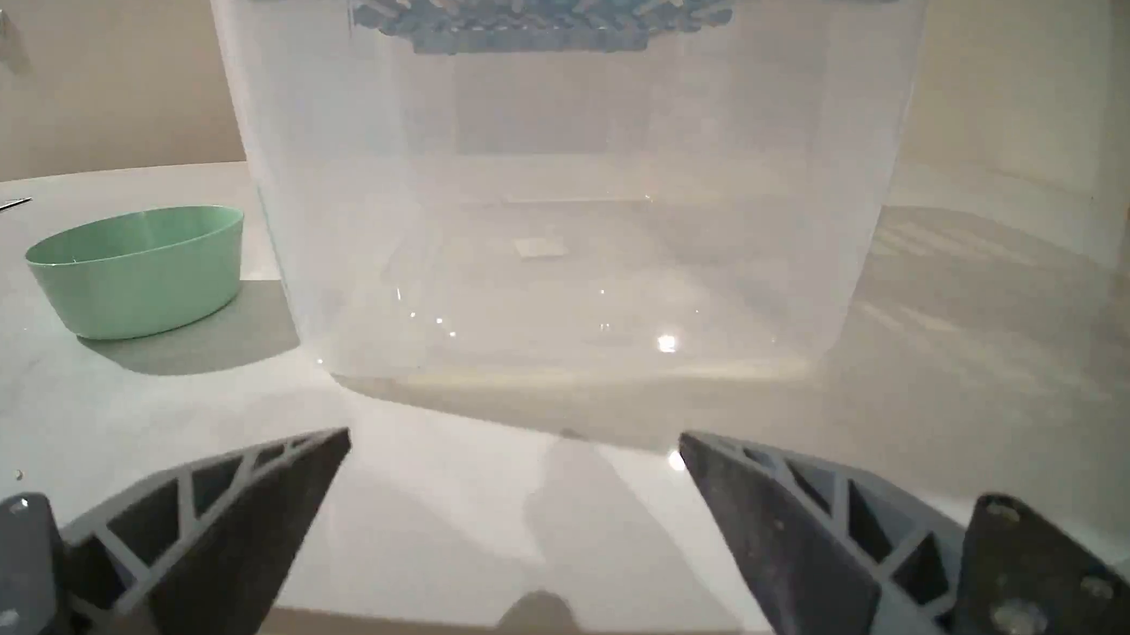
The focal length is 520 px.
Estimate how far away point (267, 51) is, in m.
0.15
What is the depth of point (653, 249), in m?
0.19
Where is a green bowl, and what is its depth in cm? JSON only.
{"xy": [138, 271], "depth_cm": 22.8}
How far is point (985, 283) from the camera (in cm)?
30.7
